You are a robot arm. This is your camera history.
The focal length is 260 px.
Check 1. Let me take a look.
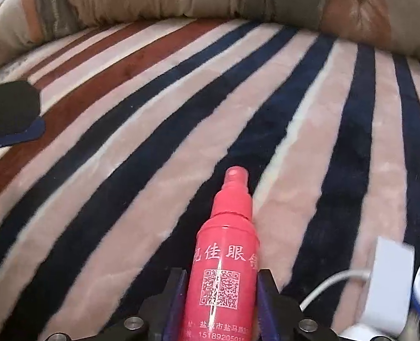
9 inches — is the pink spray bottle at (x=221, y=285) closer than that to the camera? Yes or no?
Yes.
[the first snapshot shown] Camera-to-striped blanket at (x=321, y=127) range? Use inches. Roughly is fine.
8
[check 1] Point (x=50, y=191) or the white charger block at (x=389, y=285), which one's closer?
white charger block at (x=389, y=285)
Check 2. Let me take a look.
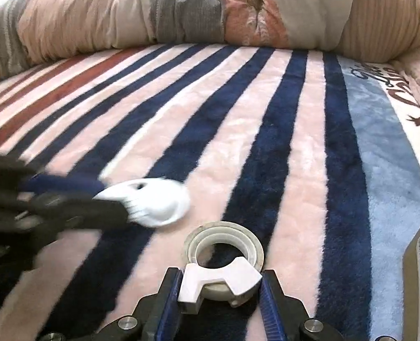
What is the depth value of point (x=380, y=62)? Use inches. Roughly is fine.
18
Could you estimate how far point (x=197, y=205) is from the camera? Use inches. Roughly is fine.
6
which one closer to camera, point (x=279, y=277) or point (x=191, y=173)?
point (x=279, y=277)
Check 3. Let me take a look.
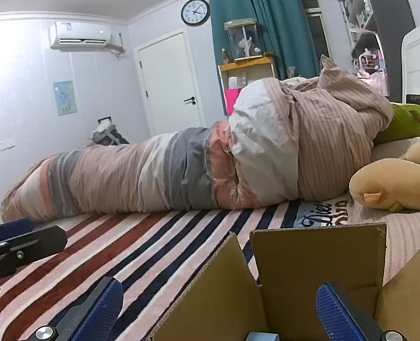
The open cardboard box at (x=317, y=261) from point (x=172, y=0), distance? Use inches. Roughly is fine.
148
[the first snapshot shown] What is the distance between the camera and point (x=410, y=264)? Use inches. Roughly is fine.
4
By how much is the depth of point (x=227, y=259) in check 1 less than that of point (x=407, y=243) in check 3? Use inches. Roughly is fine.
6
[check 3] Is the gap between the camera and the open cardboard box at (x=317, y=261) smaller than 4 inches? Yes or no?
No.
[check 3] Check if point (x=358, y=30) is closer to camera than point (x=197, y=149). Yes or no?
No.
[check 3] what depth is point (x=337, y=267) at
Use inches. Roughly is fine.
8
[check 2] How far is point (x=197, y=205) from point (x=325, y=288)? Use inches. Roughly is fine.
4
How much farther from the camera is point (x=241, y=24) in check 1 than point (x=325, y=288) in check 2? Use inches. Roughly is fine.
12
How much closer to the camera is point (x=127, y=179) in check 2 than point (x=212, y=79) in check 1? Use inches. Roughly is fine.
3
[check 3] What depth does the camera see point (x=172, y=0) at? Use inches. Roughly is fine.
117
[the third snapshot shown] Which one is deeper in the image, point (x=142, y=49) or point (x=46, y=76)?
point (x=142, y=49)
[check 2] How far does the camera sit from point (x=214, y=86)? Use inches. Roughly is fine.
12
